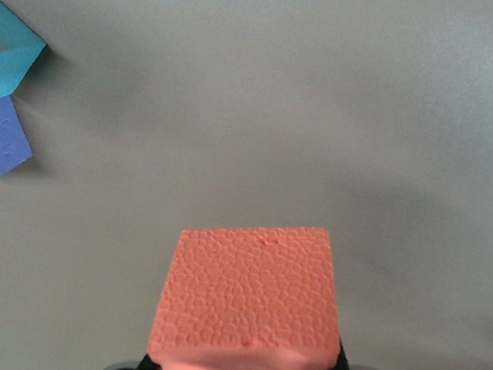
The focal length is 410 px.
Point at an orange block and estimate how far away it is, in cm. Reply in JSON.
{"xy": [244, 342], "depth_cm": 12.0}
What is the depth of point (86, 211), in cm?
39.5
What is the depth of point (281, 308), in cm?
13.0
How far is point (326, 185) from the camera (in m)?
0.368
